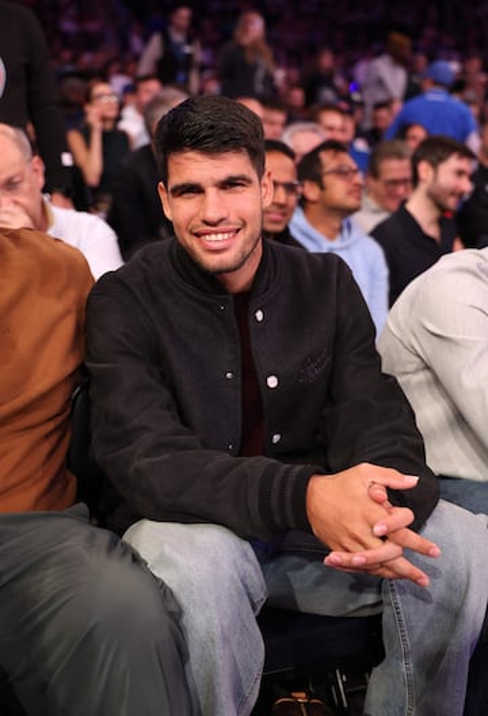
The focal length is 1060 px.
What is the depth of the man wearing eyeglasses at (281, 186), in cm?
392.2
